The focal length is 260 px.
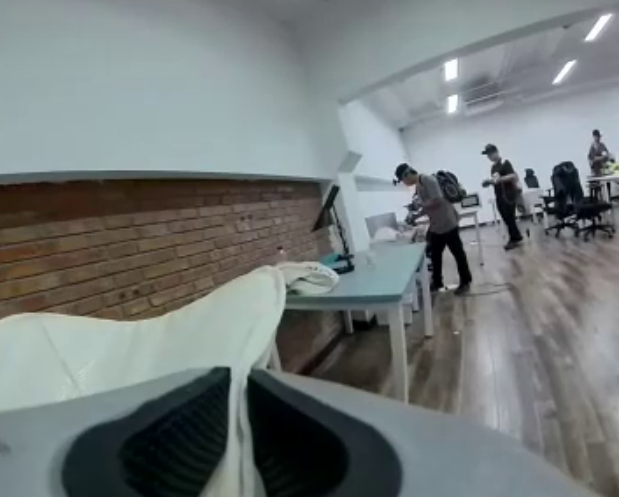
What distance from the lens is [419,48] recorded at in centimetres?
185.0

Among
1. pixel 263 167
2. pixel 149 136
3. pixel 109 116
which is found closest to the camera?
pixel 109 116

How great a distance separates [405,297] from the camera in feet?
3.618

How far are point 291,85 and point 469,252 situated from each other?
3.943 metres

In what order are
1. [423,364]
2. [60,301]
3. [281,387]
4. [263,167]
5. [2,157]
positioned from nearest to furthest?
[281,387] → [2,157] → [60,301] → [263,167] → [423,364]

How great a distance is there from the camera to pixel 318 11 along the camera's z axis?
82.74 inches

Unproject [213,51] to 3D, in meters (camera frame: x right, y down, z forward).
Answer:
(-0.502, -1.166, 1.262)

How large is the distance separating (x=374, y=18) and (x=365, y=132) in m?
1.807

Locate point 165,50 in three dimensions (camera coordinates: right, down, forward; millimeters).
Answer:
(-638, -978, 963)

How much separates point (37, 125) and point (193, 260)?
851mm

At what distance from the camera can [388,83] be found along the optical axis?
2.154m

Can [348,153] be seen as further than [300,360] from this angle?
Yes

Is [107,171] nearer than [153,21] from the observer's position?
Yes

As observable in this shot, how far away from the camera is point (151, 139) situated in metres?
0.875

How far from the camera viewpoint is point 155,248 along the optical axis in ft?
3.220

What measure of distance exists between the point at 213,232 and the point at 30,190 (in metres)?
0.849

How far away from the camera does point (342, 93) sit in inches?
87.38

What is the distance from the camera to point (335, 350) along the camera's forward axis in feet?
7.339

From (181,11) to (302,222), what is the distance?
1.662 meters

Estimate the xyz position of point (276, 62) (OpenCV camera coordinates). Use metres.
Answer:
(-0.198, -1.513, 1.894)

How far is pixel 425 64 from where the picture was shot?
1.912 meters

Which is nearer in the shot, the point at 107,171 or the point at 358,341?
the point at 107,171

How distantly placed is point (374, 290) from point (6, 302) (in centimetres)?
138.0
